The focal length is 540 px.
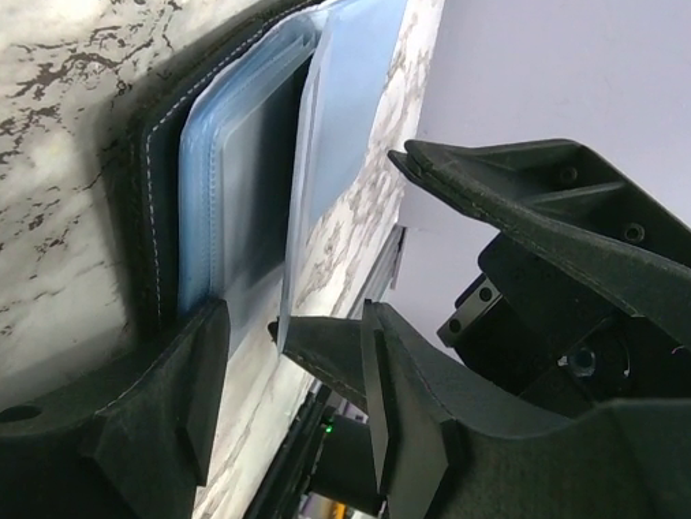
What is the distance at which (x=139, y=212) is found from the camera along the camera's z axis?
0.356 ft

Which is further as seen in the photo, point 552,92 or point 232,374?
point 552,92

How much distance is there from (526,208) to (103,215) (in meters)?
0.111

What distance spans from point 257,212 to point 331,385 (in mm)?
69

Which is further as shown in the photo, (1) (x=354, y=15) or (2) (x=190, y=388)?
(1) (x=354, y=15)

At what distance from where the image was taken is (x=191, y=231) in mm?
116

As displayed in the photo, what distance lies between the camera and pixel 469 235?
0.635 m

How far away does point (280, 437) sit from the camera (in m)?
0.333

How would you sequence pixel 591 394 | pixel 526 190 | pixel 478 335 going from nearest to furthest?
pixel 526 190 < pixel 591 394 < pixel 478 335

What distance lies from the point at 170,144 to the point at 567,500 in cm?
8.9

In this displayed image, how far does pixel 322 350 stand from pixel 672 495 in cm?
15.7

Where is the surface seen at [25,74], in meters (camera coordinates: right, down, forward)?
(-0.047, -0.027, 0.075)

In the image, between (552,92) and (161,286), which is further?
(552,92)

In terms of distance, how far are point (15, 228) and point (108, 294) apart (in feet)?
0.106

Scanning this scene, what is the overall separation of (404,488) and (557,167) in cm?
13.4

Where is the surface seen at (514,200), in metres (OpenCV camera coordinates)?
(0.048, -0.017, 0.154)

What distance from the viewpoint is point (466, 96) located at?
1.819ft

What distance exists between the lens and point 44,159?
0.273 feet

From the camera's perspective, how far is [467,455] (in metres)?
0.060

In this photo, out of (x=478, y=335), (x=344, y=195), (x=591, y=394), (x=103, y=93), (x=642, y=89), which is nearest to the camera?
(x=103, y=93)

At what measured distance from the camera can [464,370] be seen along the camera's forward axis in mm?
98

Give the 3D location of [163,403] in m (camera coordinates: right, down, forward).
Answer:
(-0.034, 0.027, 0.098)

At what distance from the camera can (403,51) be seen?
0.363 meters
